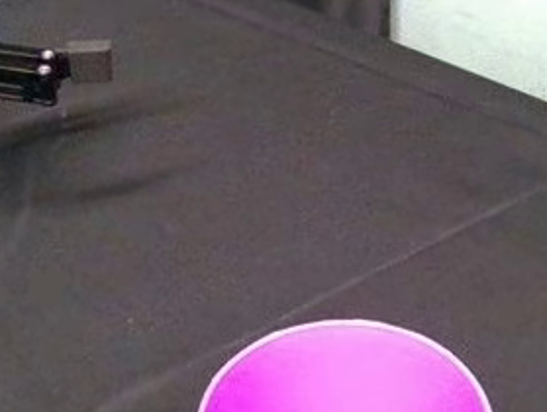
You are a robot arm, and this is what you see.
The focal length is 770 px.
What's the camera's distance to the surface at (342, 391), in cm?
It's roughly 20.2 centimeters from the lens.
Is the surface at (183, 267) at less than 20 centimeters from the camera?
No
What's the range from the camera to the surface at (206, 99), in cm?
Roughly 52.3 centimeters.
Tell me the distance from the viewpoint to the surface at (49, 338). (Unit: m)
I'd estimate 0.321 meters.
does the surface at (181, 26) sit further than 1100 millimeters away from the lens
No
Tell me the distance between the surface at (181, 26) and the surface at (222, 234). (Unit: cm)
Somewhere around 32.9 centimeters.
